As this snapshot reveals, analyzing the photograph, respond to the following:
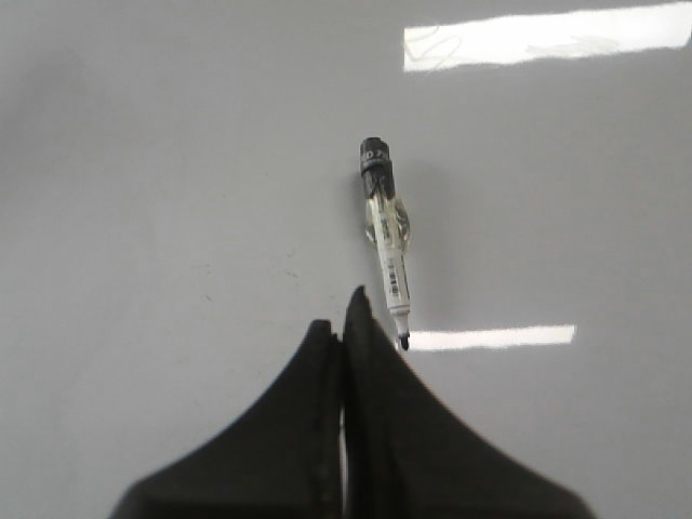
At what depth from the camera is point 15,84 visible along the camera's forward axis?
15.75 inches

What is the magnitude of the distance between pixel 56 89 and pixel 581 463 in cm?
43.9

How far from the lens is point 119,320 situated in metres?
0.35

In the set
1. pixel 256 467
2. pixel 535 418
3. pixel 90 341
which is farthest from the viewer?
pixel 90 341

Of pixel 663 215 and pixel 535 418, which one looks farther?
pixel 663 215

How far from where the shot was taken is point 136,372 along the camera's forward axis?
1.127 feet

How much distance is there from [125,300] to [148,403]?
69 mm

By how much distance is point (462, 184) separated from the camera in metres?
0.36

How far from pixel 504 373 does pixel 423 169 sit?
0.14 metres

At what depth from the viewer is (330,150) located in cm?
37.6

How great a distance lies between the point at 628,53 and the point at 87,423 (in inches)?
17.54

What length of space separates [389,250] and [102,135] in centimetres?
22.6

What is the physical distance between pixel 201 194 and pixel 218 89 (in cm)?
8.2

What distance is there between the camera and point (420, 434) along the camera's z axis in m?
0.07

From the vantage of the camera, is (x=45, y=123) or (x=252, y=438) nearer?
(x=252, y=438)

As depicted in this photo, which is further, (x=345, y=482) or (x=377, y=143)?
(x=377, y=143)

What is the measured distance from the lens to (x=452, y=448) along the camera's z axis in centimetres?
7.0

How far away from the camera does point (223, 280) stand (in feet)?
1.17

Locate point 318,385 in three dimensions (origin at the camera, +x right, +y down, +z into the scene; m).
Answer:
(-0.005, 0.025, 0.090)

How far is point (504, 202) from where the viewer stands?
0.36 metres

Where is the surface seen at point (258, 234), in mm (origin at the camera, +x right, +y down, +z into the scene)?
(-60, -1, 363)

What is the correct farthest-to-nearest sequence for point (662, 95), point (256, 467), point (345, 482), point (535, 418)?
point (662, 95), point (535, 418), point (345, 482), point (256, 467)

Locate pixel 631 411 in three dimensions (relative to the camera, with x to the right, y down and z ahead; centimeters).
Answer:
(17.3, 10.7, 32.5)
